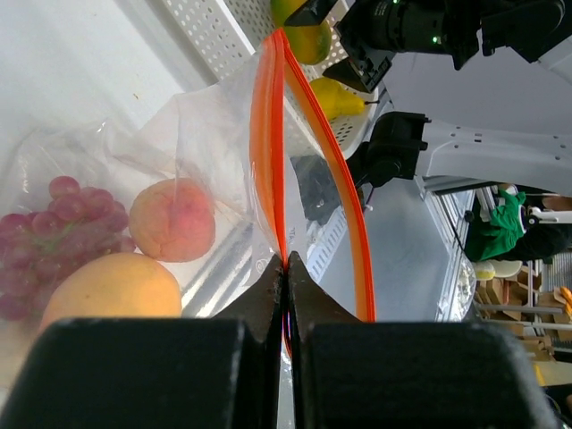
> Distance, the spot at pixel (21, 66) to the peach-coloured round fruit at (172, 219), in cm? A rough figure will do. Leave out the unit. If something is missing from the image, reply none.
17
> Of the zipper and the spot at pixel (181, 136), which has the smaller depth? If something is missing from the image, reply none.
zipper
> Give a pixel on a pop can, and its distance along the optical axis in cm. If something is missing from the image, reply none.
none
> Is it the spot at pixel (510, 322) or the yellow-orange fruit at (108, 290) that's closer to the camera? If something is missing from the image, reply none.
yellow-orange fruit at (108, 290)
